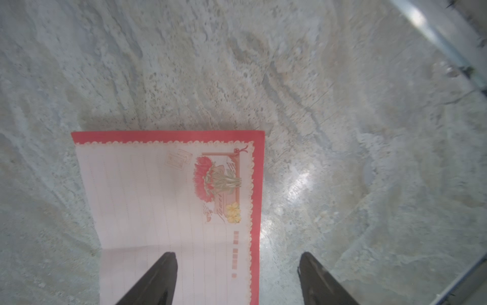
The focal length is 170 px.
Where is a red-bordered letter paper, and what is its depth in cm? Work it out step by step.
Location: (169, 200)
Edges: (92, 217), (260, 217)
Size in the image = 260 - 92 = 168 px
Physical size ≈ 12.9 cm
Depth = focal length · physical size / size in the image = 170 · 12.9 / 168 = 13.1 cm
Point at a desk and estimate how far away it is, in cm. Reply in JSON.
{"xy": [342, 119], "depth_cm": 12.1}
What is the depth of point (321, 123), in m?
0.121
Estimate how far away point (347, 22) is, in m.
0.110
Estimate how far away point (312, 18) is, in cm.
10.9
